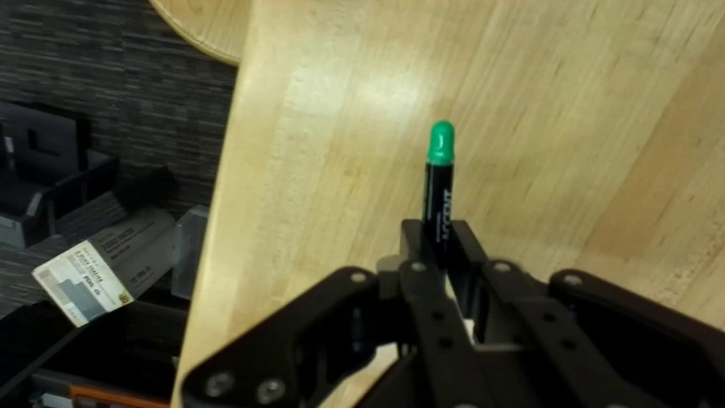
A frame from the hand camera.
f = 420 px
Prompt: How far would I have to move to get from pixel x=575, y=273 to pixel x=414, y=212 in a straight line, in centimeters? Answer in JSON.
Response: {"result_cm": 9.7}

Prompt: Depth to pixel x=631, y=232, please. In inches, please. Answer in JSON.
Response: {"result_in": 7.6}

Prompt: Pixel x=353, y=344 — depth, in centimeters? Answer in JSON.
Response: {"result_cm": 12.0}

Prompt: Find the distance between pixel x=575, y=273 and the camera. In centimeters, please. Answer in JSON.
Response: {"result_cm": 12.1}

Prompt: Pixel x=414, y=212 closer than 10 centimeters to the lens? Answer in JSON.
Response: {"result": false}

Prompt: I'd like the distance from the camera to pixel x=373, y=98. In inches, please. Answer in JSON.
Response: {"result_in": 7.7}

